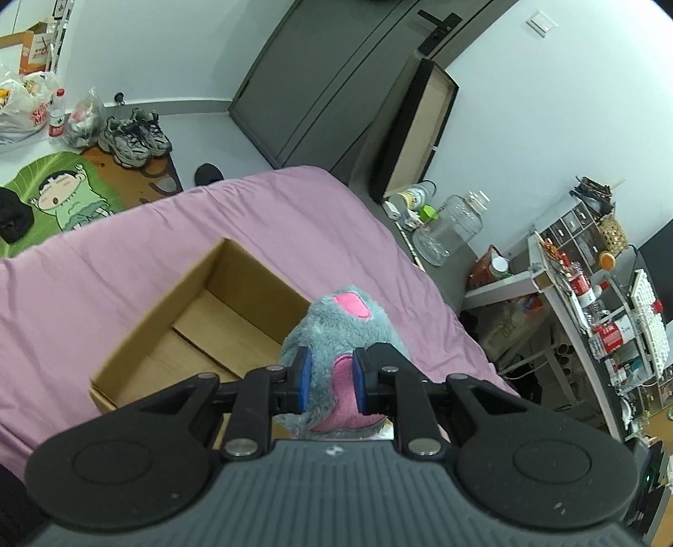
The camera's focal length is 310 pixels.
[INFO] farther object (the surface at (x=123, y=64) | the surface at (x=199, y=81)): the surface at (x=199, y=81)
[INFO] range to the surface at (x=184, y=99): 44.6 inches
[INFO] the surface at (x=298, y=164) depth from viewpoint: 51.3 inches
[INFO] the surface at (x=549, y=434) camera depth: 2.1 inches
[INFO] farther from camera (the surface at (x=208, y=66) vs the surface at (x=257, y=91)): the surface at (x=257, y=91)
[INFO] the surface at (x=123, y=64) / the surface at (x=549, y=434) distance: 53.7 inches
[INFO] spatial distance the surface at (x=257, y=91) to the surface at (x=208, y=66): 11.3 inches
